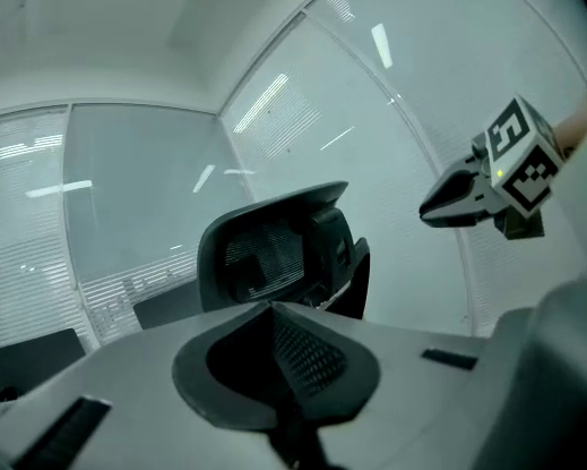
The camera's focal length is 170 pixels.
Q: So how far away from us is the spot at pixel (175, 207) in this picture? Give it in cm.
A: I'd estimate 88.8 cm.
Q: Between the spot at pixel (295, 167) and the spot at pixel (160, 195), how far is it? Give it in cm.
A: Roughly 90.5 cm in a straight line.
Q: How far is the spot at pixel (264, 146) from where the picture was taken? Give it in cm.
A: I'd say 120.4 cm.
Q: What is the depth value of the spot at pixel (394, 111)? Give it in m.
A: Its depth is about 0.712 m.
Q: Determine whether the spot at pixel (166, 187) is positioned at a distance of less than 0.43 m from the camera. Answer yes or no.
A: no
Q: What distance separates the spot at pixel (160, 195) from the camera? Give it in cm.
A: 82.5 cm.
